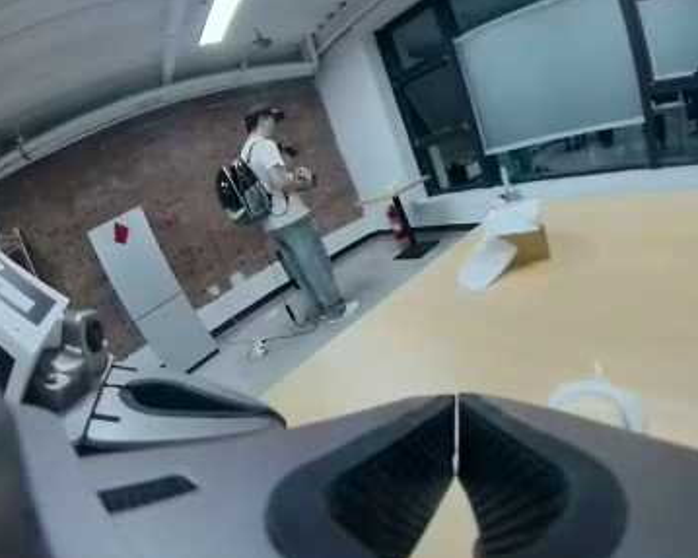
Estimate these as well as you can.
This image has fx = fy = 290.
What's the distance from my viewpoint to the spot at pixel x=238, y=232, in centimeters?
approx. 349.0 centimeters
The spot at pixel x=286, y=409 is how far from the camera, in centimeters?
approx. 47.9 centimeters
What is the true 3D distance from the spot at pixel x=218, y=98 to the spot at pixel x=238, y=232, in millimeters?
approx. 1549 millimeters
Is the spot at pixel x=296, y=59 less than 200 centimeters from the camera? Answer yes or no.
no
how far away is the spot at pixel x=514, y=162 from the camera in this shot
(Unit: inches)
approx. 97.2 inches
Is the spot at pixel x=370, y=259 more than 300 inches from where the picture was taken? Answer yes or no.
no
